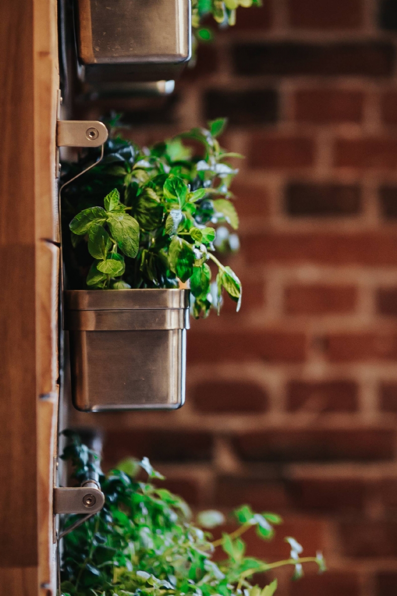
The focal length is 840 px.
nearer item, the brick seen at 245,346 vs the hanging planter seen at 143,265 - The hanging planter.
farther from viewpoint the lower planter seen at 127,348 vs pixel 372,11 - Pixel 372,11.
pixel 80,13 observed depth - 2.7 feet.
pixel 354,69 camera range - 4.5 feet.
